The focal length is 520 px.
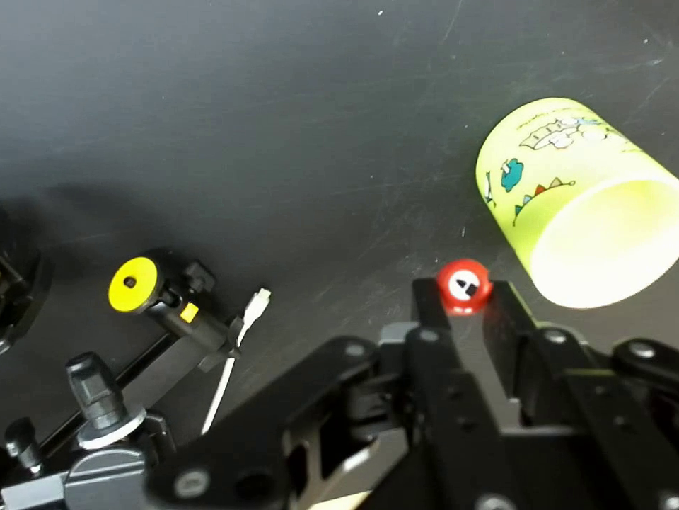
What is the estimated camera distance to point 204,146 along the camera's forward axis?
1.000 feet

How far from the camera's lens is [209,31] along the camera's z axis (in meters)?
0.268

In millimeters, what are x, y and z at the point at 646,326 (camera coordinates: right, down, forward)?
(280, 65, 457)

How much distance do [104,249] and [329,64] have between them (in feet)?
0.605

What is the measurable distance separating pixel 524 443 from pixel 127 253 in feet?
1.005

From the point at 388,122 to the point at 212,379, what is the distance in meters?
0.252

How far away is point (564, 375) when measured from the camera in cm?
10.2

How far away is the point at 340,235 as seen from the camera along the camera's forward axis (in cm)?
35.5

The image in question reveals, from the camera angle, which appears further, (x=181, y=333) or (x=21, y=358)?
(x=21, y=358)

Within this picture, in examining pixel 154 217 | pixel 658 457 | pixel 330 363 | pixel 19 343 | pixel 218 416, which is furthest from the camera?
pixel 218 416

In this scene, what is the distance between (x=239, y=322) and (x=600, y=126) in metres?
0.263

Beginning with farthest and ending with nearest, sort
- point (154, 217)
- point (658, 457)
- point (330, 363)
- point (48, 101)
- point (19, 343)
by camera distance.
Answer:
point (19, 343), point (154, 217), point (48, 101), point (330, 363), point (658, 457)

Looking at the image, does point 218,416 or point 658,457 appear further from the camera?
point 218,416

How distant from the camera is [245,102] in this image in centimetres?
29.2

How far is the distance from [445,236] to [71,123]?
9.42 inches

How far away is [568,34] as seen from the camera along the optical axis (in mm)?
286

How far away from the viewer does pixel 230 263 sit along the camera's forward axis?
358 millimetres

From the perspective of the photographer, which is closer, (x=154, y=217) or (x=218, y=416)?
(x=154, y=217)

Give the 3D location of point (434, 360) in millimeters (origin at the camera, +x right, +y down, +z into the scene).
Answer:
(21, 24, 115)

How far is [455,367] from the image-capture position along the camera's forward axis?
0.113 metres

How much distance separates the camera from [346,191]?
1.095 feet

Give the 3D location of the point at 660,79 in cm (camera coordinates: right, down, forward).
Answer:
(19.8, -10.8, 30.9)

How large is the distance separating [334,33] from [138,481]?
256 mm
